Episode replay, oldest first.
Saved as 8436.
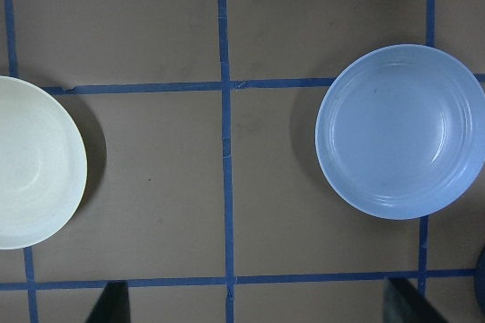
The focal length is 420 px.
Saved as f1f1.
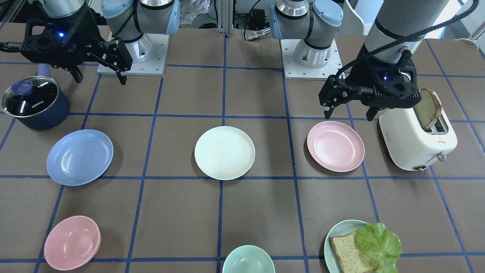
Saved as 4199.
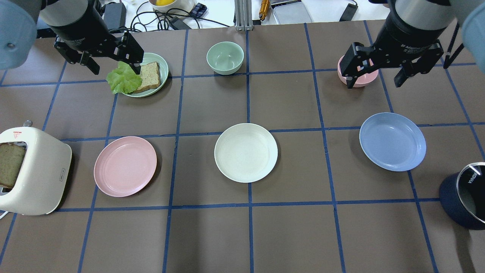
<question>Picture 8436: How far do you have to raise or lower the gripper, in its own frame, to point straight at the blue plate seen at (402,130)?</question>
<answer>up: 3 centimetres</answer>
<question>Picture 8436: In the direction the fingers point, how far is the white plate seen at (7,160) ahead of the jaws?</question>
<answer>34 centimetres</answer>
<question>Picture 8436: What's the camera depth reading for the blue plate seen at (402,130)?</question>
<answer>49 centimetres</answer>
